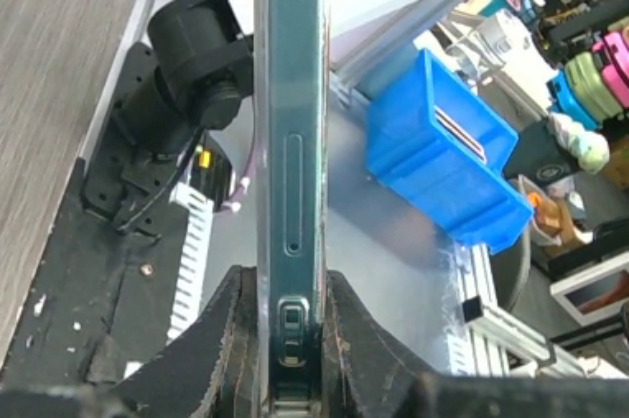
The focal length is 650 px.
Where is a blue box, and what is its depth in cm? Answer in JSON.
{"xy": [415, 157], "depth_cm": 77.2}
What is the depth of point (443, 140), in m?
0.747
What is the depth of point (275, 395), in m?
0.113
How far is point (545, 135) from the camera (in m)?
3.448
